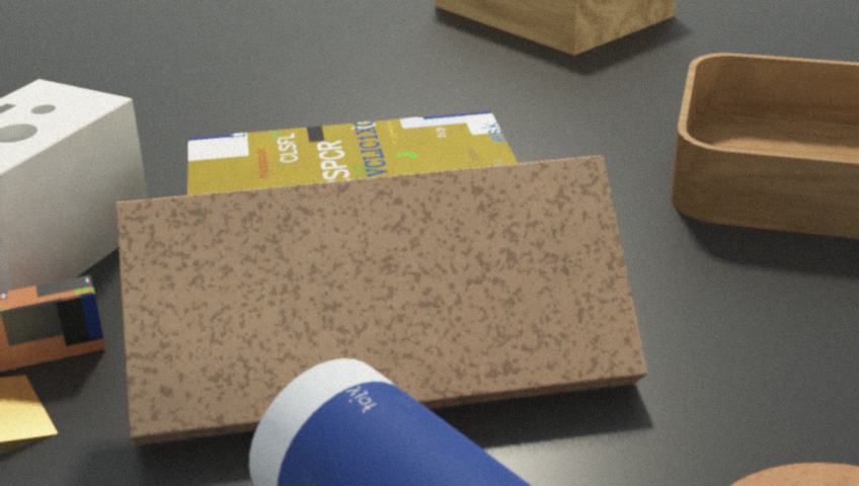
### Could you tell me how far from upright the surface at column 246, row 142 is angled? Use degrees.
roughly 90°

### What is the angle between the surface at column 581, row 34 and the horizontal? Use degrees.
roughly 90°

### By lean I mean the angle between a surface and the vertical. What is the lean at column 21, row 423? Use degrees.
roughly 74°

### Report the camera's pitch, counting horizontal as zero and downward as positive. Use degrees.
roughly 31°

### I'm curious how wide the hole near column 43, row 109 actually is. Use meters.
roughly 0.011 m

